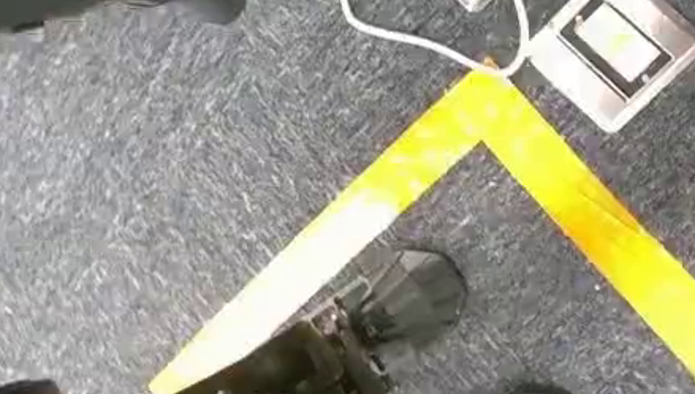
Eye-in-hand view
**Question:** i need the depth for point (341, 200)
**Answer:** Approximately 0.816 metres

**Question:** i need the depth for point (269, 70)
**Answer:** Approximately 0.834 metres

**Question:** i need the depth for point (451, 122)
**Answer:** Approximately 0.758 metres

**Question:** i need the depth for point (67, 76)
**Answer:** Approximately 0.953 metres

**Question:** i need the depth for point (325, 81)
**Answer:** Approximately 0.809 metres

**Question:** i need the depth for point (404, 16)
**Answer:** Approximately 0.765 metres

